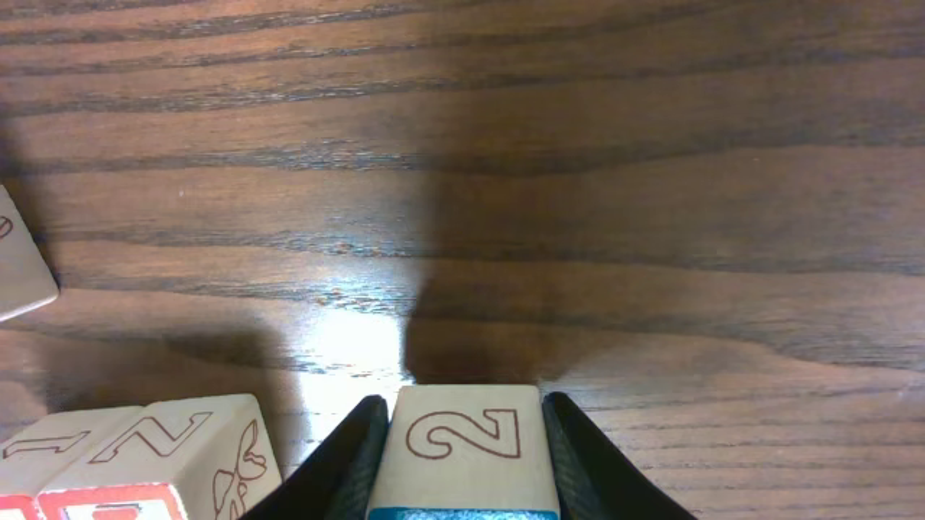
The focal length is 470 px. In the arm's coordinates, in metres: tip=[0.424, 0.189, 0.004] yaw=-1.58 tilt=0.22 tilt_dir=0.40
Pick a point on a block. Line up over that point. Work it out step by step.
Block: at (467, 464)
Where the gripper would land: (457, 430)
Offset right in the picture ~ 0.003 m
Offset up in the picture ~ 0.004 m
Picture right, in the arm's axes = (cos(yaw), sin(yaw)) = (cos(-1.58), sin(-1.58)) = (-0.009, -1.000)
Picture up, in the arm's axes = (-sin(yaw), cos(yaw)) = (1.000, -0.009)
Move = offset right * picture right + offset up * picture up = 0.003 * (-0.009, -1.000) + 0.004 * (1.000, -0.009) = (0.004, -0.003) m
Goal = tip + move = (0.424, 0.189) + (0.004, -0.003) = (0.428, 0.186) m
Length of the move = sqrt(0.004**2 + (-0.003)**2) = 0.005 m
Lined up before the move (within 0.02 m)? 0.005 < 0.02, so yes
